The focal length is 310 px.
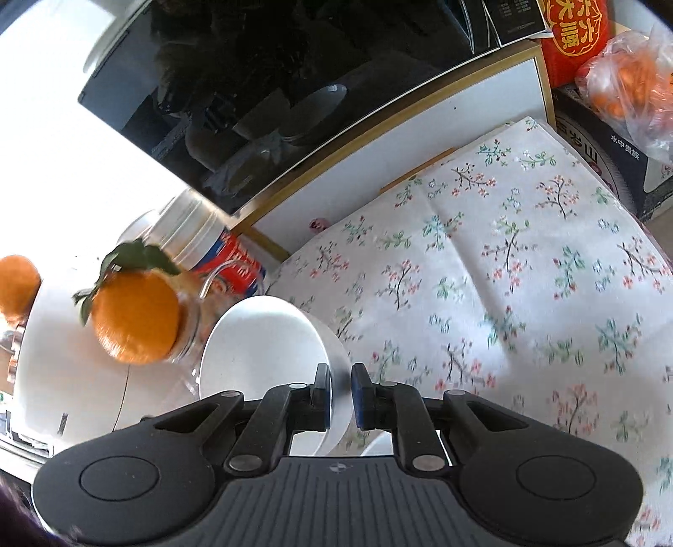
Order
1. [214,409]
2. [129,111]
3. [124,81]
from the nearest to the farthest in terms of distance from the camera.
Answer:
1. [214,409]
2. [124,81]
3. [129,111]

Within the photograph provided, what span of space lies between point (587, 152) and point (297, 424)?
67.2cm

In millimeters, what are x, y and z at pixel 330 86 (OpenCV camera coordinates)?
(-9, -198, 247)

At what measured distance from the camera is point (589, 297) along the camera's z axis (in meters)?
0.202

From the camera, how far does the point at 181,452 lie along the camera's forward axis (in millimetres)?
55

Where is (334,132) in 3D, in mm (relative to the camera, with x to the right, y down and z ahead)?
(-6, -165, 286)

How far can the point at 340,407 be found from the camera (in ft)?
0.418

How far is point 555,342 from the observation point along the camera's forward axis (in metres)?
0.209

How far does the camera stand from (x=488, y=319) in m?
0.249

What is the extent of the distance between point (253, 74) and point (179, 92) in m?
0.071

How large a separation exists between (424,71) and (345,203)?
0.689 feet

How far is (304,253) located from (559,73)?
22.16 inches

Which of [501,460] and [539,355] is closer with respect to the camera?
[501,460]

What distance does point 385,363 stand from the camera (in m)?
0.289

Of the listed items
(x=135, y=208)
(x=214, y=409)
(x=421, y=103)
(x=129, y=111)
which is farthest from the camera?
(x=135, y=208)

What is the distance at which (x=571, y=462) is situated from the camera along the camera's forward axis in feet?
0.150

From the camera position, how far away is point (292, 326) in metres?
0.179

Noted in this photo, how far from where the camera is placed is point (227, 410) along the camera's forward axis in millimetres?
77

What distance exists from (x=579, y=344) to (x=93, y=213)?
0.567 meters

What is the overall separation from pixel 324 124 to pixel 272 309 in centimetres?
20.6

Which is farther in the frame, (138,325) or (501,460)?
(138,325)

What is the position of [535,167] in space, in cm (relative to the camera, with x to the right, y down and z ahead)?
(21.4, -14.2, 27.4)

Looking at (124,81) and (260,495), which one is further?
(124,81)
